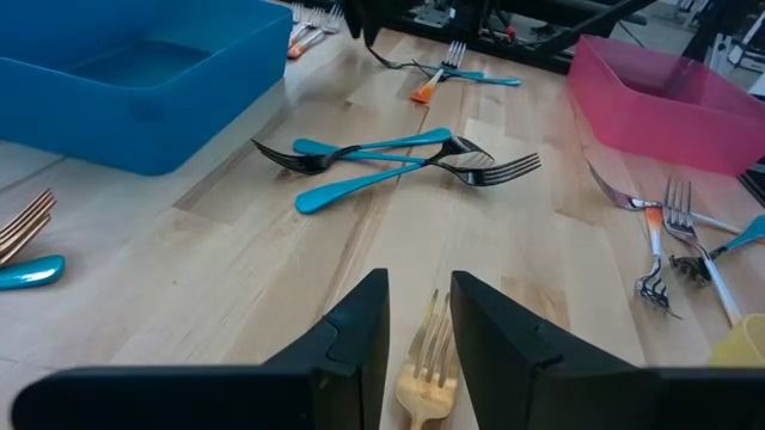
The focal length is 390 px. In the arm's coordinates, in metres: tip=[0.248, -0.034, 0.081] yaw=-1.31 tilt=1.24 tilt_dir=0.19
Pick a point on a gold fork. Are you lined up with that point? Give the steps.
Gold fork: pixel (427, 366)
Spot straight below the gripper: (365, 428)
Offset right in the picture ≈ 0.030 m
Offset up in the picture ≈ 0.031 m
Picture right, in the arm's axes = (cos(yaw), sin(yaw)) = (cos(-1.31), sin(-1.31)) = (0.258, -0.966)
Picture up, in the arm's axes = (-sin(yaw), cos(yaw)) = (0.966, 0.258)
Move = offset right × picture right + offset up × picture up = 0.030 × (0.258, -0.966) + 0.031 × (0.966, 0.258) = (0.038, -0.021) m
Target = tip + move = (0.248, -0.034) + (0.038, -0.021) = (0.286, -0.055) m
Distance to move = √(0.038² + (-0.021)²) = 0.043 m
Lined up (within 0.02 m)? 0.043 ≥ 0.02, so no
